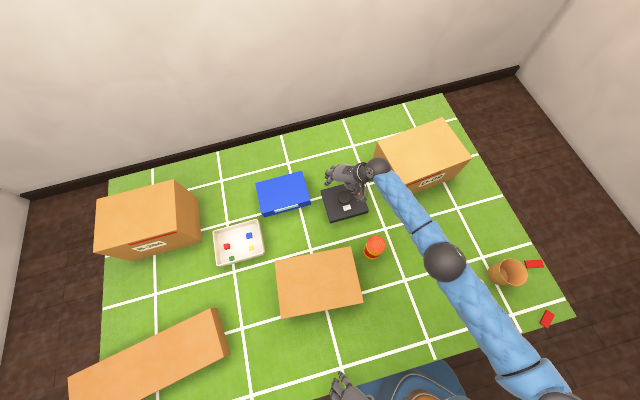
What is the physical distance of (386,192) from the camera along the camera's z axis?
2.323 ft

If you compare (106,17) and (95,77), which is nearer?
(106,17)

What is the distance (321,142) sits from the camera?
3.894 ft

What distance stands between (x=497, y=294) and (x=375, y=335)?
450 mm

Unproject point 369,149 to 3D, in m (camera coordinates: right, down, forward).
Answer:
(0.220, -0.224, 1.158)

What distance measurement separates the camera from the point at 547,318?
86.4 centimetres

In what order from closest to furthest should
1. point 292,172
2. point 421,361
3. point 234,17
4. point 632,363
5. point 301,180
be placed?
point 421,361
point 301,180
point 292,172
point 234,17
point 632,363

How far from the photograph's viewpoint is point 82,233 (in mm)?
1865

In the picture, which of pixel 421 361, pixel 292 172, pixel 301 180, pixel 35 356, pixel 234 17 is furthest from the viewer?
pixel 35 356

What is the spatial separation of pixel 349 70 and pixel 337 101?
264 millimetres

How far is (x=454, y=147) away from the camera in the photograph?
3.135ft

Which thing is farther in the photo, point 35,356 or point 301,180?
point 35,356

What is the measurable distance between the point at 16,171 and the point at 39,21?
121.2 cm

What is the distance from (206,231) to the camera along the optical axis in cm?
105.6

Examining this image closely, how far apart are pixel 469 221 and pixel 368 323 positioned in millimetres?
547

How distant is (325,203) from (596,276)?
178.1cm

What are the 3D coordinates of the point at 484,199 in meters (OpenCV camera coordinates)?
(0.655, -0.002, 1.038)

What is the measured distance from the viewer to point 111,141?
1.710 metres

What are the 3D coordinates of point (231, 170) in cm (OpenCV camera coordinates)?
(-39.3, -13.1, 115.8)

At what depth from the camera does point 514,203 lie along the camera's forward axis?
1.769 metres

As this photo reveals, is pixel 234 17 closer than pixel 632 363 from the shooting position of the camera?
Yes

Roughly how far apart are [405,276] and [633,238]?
179.9cm

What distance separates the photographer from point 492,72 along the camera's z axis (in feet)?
6.882
